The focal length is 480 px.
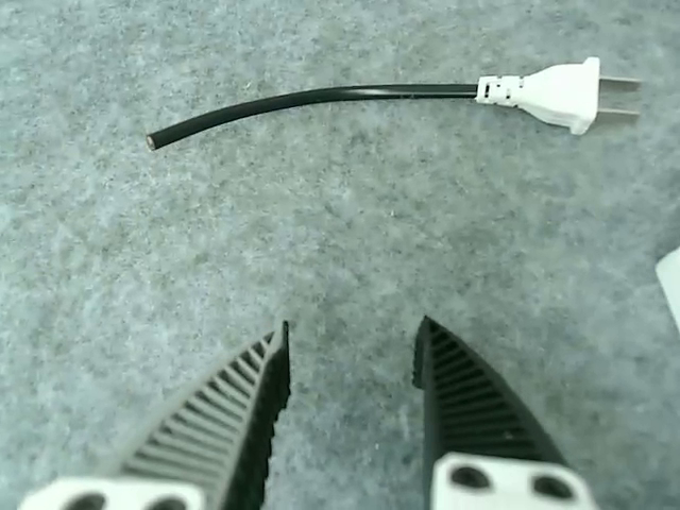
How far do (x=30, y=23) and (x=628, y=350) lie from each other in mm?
280

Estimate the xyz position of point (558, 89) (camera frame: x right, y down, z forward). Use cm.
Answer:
(7.4, -5.5, 16.2)

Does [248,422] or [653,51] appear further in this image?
[653,51]

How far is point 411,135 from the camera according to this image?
17.7 centimetres

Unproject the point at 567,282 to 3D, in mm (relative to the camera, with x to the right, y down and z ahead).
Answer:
(73, 9, 153)

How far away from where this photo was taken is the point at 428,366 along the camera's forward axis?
0.108 meters

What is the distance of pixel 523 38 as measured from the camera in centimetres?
18.5

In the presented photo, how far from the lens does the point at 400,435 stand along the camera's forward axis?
0.474 ft

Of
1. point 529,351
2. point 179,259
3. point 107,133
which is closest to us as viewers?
point 529,351

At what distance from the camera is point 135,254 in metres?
0.176

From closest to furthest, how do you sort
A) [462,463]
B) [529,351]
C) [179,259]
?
1. [462,463]
2. [529,351]
3. [179,259]

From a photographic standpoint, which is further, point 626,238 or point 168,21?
point 168,21

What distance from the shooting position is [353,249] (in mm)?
166

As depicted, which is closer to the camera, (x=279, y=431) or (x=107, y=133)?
(x=279, y=431)

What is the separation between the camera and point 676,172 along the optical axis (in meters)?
0.160

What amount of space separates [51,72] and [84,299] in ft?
0.357

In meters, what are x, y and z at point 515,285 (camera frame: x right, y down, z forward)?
(0.057, 0.010, 0.154)

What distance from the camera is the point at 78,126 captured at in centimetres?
19.9

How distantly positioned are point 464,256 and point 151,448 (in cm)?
11.1

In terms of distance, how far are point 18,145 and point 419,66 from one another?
0.549ft

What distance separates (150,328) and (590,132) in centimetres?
16.7

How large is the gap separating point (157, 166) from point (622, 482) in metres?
0.187

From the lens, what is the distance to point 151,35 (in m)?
0.211
